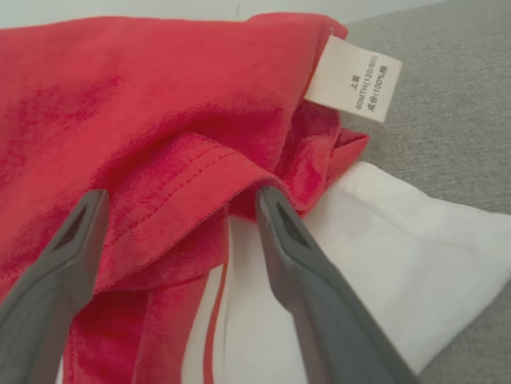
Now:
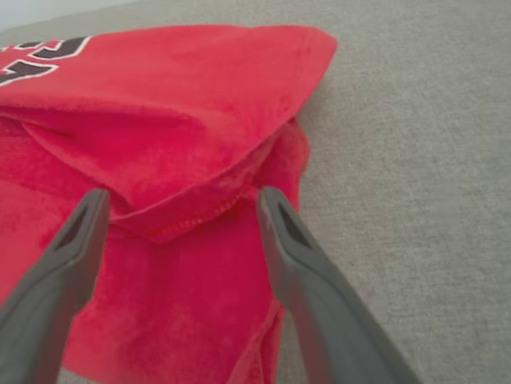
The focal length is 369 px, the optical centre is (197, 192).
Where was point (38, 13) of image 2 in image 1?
hidden
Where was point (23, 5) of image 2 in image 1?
hidden
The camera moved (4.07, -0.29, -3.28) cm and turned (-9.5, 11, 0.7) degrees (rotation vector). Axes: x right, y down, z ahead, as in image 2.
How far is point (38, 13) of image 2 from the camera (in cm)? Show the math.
Match in image 1: hidden, so can't triangulate
Depth ~ 56.5 cm
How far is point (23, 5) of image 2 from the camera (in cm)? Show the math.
Match in image 1: hidden, so can't triangulate
Depth ~ 55.8 cm
